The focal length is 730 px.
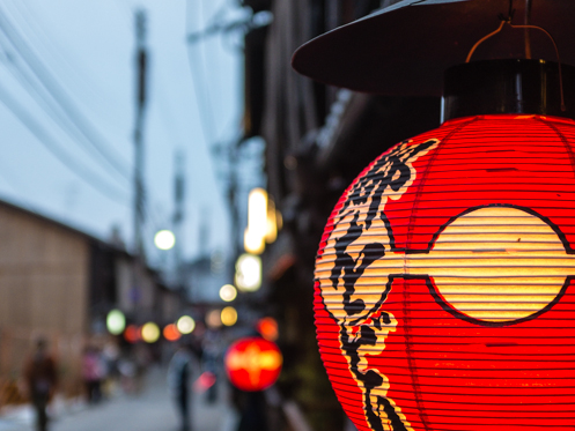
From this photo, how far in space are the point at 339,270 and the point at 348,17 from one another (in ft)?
21.5

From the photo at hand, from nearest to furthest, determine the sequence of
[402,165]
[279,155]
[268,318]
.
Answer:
[402,165], [279,155], [268,318]

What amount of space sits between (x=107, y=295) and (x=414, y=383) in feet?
124

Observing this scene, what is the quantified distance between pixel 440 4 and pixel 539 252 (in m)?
0.71

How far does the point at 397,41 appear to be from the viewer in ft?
8.39

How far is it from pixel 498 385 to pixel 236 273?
23.7 m

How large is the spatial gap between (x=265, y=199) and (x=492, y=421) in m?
17.4

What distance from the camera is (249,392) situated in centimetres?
1277

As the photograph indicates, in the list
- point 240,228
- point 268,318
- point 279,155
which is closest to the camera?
point 279,155

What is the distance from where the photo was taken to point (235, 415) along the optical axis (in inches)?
899

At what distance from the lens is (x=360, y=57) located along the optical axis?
269 centimetres

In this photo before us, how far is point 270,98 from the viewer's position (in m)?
16.1

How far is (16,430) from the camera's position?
19288mm

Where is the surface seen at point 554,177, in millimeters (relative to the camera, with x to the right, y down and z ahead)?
(660, -94, 1780)

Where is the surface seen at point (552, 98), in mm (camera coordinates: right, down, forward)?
(807, -356, 2201)

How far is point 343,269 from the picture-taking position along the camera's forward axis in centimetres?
202

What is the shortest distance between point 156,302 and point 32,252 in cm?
1997

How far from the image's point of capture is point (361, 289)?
1939 millimetres

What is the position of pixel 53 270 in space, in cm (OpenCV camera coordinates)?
(-1005, 240, 3206)

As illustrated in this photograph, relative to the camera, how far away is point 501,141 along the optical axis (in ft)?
6.21

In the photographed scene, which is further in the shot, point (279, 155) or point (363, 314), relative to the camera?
point (279, 155)

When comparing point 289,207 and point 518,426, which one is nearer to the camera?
point 518,426

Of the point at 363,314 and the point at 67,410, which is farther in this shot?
the point at 67,410
